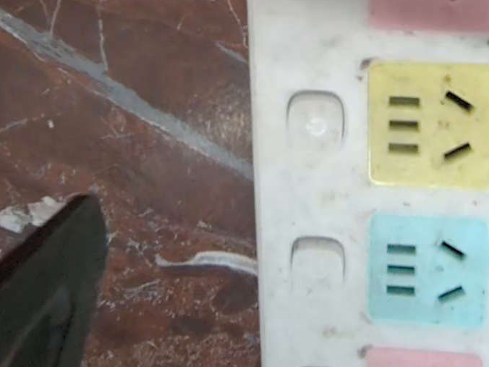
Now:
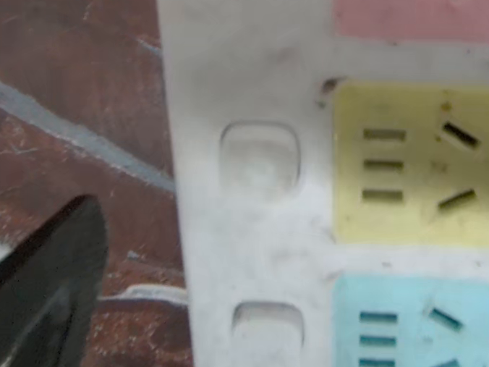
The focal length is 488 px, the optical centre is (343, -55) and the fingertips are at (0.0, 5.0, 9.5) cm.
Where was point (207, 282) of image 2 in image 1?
[274, 220]
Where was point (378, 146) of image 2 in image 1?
[400, 109]
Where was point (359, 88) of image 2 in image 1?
[385, 65]
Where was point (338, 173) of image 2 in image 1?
[371, 130]
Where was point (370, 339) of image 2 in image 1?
[395, 268]
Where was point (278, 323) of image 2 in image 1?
[326, 252]
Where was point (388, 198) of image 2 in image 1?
[408, 150]
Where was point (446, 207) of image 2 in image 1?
[450, 157]
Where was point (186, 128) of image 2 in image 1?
[264, 96]
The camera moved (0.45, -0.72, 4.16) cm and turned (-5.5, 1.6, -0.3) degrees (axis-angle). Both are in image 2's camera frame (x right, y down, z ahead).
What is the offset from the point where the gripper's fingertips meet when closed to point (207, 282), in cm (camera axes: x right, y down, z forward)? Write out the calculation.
Same point in image 1: (274, 220)
Lens distortion: small
With the camera's turn undone = (274, 220) rotated by (5.5, -1.6, 0.3) degrees = (262, 162)
Shift in y = 162 - 282 = -120 px
Pixels from centre = 162 - (-55) = 217 px
Depth = (focal length · move down - pixels from centre · move ahead) / shift = (488 · (-0.72) - 217 · 4.16) / (-120) = (-351.36 - 902.72) / (-120) = -1254.08 / (-120) = 10.5 cm
Right of the camera ≈ -2.9 cm
Down from the camera ≈ 6.8 cm
Offset = (right, down, depth) - fingertips = (-2.9, 6.8, 10.5) - (0.0, 5.0, 9.5) = (-2.9, 1.8, 1.0) cm
Is that point where the fingertips would close? no
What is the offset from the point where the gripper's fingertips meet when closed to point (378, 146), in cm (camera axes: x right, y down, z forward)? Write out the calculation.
Same point in image 1: (400, 109)
Lens distortion: small
With the camera's turn undone = (400, 109) rotated by (5.5, -1.6, 0.3) degrees = (384, 58)
Shift in y = 58 - 146 = -88 px
Pixels from centre = 58 - (-55) = 113 px
Depth = (focal length · move down - pixels from centre · move ahead) / shift = (488 · (-0.72) - 113 · 4.16) / (-88) = (-351.36 - 470.08) / (-88) = -821.44 / (-88) = 9.3 cm
Right of the camera ≈ 0.7 cm
Down from the camera ≈ 3.6 cm
Offset = (right, down, depth) - fingertips = (0.7, 3.6, 9.3) - (0.0, 5.0, 9.5) = (0.7, -1.4, -0.2) cm
Is that point where the fingertips would close? maybe
